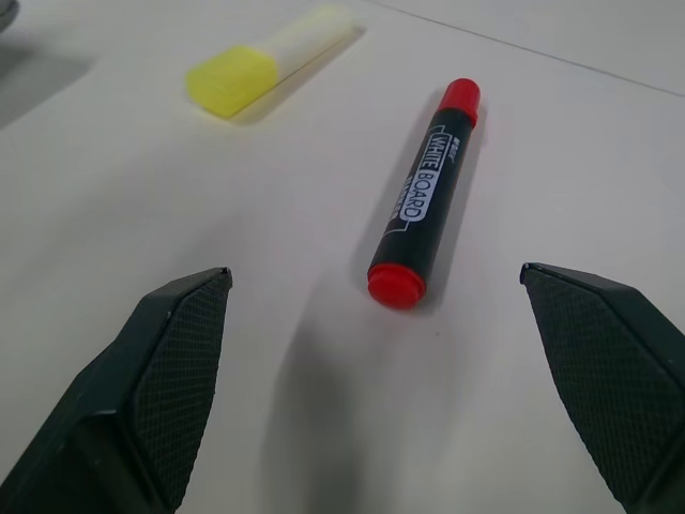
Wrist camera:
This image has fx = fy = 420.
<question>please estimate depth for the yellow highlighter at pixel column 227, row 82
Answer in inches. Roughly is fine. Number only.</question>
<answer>7</answer>
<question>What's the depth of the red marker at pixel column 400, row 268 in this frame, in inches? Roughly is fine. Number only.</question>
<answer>5</answer>
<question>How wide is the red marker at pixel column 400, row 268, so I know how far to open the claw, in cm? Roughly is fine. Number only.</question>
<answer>2</answer>
